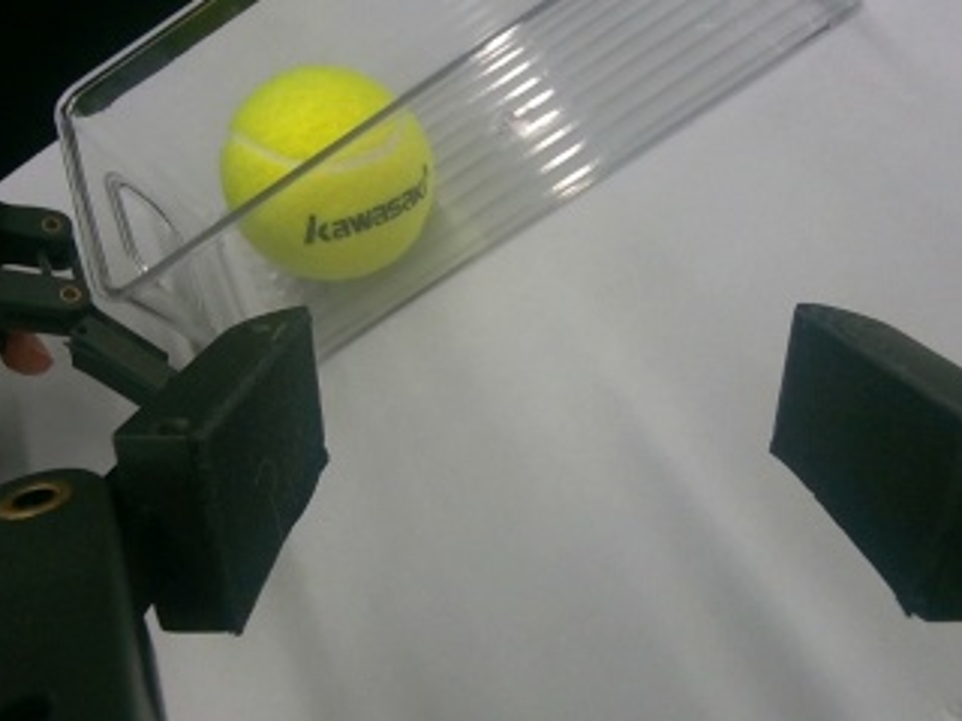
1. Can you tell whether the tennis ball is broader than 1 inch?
yes
